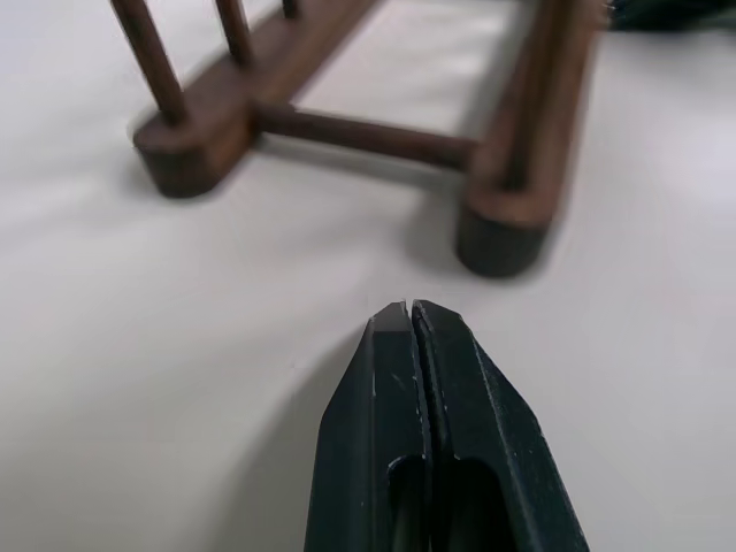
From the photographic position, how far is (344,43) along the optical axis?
19.4cm

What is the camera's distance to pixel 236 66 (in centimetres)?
15.1

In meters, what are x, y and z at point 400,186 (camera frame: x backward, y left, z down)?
(-0.134, -0.010, -0.026)

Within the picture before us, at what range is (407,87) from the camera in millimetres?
172

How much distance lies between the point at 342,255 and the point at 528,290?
47mm

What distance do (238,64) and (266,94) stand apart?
0.063 feet

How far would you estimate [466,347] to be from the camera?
74mm

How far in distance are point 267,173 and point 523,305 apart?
0.084 meters

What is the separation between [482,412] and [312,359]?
0.046 meters

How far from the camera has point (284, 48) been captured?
16.0 cm

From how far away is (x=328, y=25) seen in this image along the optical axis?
0.176 m

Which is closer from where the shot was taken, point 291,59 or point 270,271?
point 270,271

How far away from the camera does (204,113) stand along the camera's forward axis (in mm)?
130

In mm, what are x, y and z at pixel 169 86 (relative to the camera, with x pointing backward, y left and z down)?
(-121, 52, -50)

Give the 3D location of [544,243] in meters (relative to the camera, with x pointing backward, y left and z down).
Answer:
(-0.109, -0.043, -0.008)

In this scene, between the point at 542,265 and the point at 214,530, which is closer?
the point at 214,530

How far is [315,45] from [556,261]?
0.119 meters

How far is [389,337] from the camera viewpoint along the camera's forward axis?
0.079 metres

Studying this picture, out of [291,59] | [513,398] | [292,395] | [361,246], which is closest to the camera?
[513,398]

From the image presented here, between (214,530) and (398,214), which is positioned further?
(398,214)

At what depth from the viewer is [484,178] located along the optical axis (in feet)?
0.357

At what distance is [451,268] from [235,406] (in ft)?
0.196

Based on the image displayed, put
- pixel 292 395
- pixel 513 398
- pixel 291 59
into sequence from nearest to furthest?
pixel 513 398
pixel 292 395
pixel 291 59
